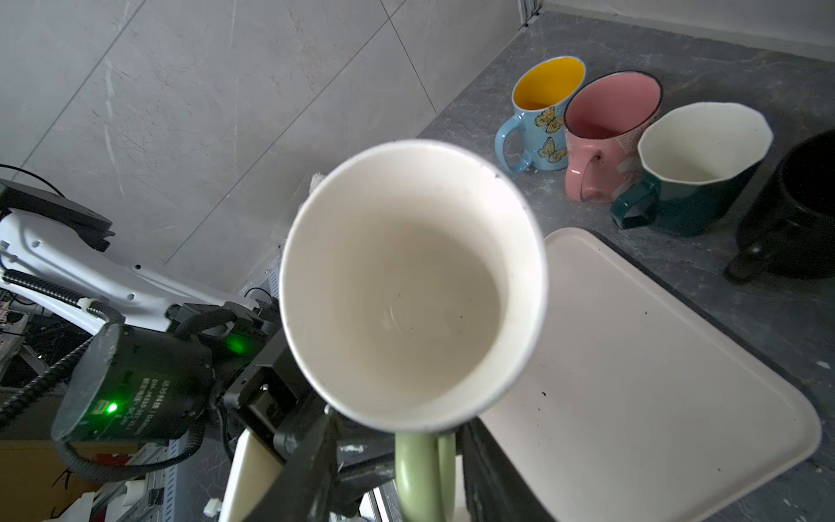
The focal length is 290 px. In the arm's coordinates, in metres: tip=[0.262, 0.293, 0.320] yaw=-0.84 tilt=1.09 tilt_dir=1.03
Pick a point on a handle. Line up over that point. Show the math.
Handle: at (424, 452)
Spot straight below the gripper: (395, 428)
Error right in the picture ≈ 0.012 m
Error up in the picture ≈ -0.006 m
Picture right, in the arm's axes = (cos(yaw), sin(yaw)) = (cos(-0.84), sin(-0.84)) = (0.667, -0.745)
Picture up, in the arm's axes = (-sin(yaw), cos(yaw)) = (0.745, 0.667)
Move = error right · picture right + error up · picture up = 0.012 · (0.667, -0.745) + (-0.006) · (0.745, 0.667) = (0.004, -0.013) m
Target = tip + move = (0.262, 0.293) + (0.004, -0.013) = (0.266, 0.280) m
Length of the move = √(0.004² + (-0.013)²) = 0.014 m
Lined up already (within 0.02 m)? 0.014 < 0.02, so yes
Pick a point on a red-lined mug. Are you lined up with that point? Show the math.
Red-lined mug: at (610, 113)
Spot straight below the gripper: (395, 428)
Error right in the picture ≈ 0.174 m
Error up in the picture ≈ 0.315 m
Picture right, in the arm's axes = (cos(yaw), sin(yaw)) = (cos(-0.84), sin(-0.84)) = (0.667, -0.745)
Picture up, in the arm's axes = (-sin(yaw), cos(yaw)) = (0.745, 0.667)
Move = error right · picture right + error up · picture up = 0.174 · (0.667, -0.745) + 0.315 · (0.745, 0.667) = (0.351, 0.080) m
Target = tip + move = (0.262, 0.293) + (0.351, 0.080) = (0.613, 0.373) m
Length of the move = √(0.351² + 0.080²) = 0.360 m
Lined up (within 0.02 m)? 0.360 ≥ 0.02, so no
